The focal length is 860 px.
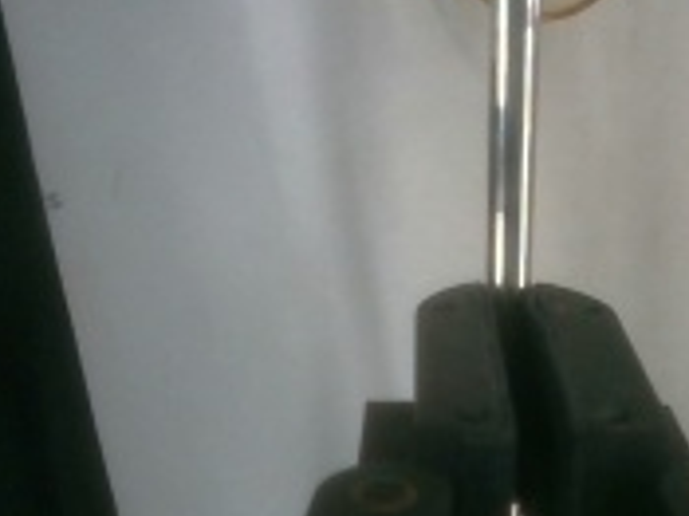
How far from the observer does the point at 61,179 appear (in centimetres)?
16.7

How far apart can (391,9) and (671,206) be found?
0.07 metres

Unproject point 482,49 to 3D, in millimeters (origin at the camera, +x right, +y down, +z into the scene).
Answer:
(27, -40, 164)

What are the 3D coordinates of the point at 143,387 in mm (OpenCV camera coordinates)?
(-38, 25, 168)

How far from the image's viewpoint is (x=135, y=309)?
167 millimetres

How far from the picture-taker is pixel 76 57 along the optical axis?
16.7cm

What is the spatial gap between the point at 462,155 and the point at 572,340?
0.292ft

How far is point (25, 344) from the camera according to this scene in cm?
16.9

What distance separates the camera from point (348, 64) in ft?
0.54

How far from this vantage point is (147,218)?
0.548ft

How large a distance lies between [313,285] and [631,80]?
74 mm

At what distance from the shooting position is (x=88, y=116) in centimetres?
16.7

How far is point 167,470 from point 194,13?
0.285 feet

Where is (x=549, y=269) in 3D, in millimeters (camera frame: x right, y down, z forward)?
(40, 2, 165)

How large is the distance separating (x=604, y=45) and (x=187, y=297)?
94 mm

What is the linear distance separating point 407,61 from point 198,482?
0.09m

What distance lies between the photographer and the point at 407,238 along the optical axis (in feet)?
0.54

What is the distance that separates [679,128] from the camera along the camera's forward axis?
164 mm
